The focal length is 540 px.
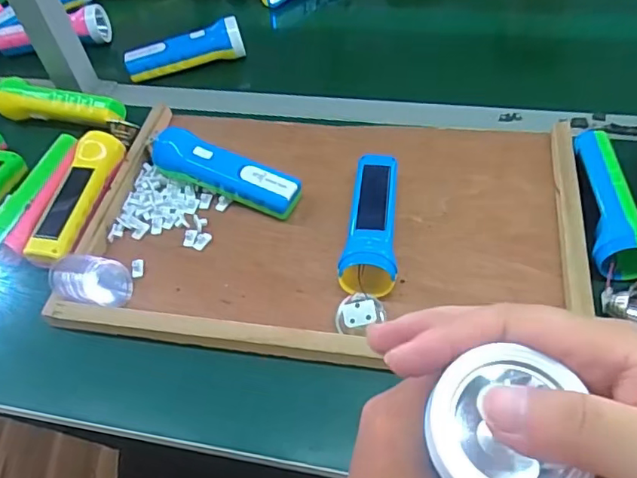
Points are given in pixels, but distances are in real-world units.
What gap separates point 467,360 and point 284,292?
328mm

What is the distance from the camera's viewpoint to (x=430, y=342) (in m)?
0.193

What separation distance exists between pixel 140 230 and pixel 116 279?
70mm

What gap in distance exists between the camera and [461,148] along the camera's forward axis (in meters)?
0.581

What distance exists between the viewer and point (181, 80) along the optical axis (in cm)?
77.7

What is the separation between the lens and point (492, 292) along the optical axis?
0.483 metres

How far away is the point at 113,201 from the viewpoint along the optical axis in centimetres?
57.6

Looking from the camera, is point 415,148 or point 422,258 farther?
point 415,148

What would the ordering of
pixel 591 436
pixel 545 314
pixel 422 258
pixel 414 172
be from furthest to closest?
pixel 414 172, pixel 422 258, pixel 545 314, pixel 591 436

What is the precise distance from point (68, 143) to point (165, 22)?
523 mm

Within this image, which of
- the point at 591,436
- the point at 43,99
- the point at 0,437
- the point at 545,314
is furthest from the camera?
the point at 0,437

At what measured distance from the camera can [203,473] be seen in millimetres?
1040

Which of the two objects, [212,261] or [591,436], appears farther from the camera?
[212,261]

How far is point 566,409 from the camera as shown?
15.8cm

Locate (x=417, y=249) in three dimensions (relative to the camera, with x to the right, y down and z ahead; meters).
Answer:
(0.095, 0.010, 0.522)

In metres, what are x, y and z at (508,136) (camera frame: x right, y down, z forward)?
(0.208, -0.112, 0.590)

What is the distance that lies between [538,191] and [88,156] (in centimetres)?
47.6

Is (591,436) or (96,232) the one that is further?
(96,232)

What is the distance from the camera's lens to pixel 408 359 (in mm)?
194

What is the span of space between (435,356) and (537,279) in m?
0.336

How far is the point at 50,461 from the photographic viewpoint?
81.2cm

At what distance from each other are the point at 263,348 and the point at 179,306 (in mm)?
95

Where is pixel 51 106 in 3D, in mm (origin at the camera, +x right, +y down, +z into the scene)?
(-321, -159, 657)
